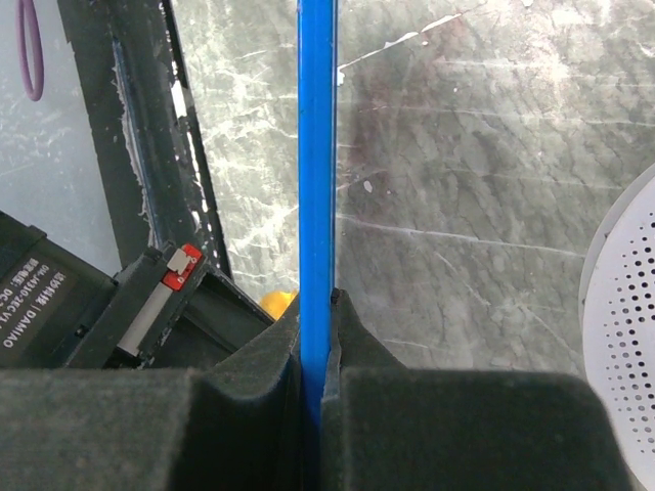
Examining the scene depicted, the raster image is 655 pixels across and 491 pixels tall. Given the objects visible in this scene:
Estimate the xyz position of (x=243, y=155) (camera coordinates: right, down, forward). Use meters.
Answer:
(-0.066, -0.070, 0.350)

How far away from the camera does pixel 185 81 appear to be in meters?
0.37

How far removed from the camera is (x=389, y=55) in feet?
0.94

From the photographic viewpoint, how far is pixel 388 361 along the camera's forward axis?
86mm

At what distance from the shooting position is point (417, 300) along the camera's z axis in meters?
0.29

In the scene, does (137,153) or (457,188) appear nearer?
(457,188)

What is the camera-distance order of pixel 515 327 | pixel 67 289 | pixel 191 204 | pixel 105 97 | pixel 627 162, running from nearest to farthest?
pixel 67 289 → pixel 627 162 → pixel 515 327 → pixel 191 204 → pixel 105 97

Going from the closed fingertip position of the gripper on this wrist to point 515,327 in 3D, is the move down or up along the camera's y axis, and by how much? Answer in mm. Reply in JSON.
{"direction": "down", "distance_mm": 32}

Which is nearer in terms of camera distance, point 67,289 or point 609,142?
point 67,289

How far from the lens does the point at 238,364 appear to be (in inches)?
3.29

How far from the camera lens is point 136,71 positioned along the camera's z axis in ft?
1.29

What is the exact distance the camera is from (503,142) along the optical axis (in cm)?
25.9

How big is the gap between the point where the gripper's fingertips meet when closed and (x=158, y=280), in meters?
0.07

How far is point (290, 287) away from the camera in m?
0.34

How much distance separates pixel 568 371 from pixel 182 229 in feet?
1.01

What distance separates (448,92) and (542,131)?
61 mm

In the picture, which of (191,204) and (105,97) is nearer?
(191,204)

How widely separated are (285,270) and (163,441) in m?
0.31

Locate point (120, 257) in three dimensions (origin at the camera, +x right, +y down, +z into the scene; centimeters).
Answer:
(-19.5, 1.1, 42.3)

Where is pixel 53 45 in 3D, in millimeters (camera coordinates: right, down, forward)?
(-271, -198, 443)

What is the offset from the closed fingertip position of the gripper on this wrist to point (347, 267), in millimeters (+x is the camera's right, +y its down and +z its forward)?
(15, -2, 166)

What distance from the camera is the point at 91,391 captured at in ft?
0.11

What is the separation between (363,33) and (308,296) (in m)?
0.26

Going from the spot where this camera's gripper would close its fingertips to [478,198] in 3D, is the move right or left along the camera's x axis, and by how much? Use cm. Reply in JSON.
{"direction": "right", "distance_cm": 9.3}

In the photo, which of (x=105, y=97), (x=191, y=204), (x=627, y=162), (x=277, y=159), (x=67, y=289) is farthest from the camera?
(x=105, y=97)

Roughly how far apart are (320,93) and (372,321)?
25.1 centimetres

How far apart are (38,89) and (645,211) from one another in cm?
53.6
